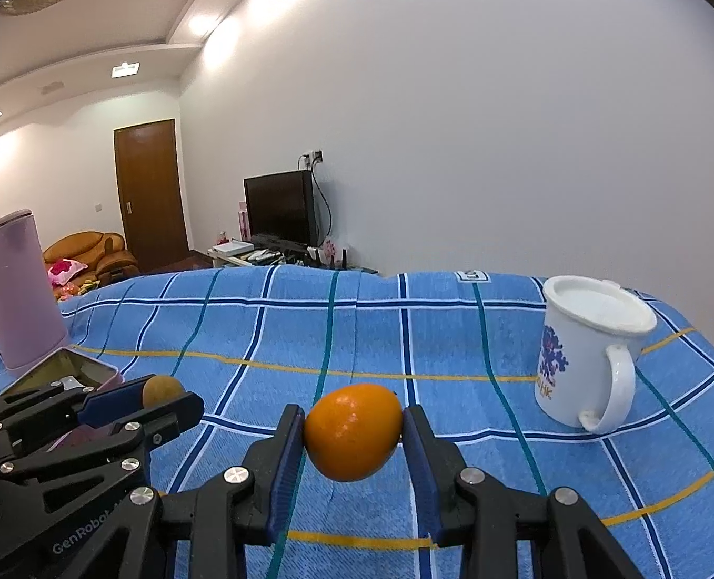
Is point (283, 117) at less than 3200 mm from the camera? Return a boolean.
true
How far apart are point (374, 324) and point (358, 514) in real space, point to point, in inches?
about 7.5 in
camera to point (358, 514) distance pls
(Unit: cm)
about 14.8 cm
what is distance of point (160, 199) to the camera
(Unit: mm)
about 3624 mm
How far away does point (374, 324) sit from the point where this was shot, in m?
about 0.316 m
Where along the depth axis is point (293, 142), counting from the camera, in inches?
about 74.3 in
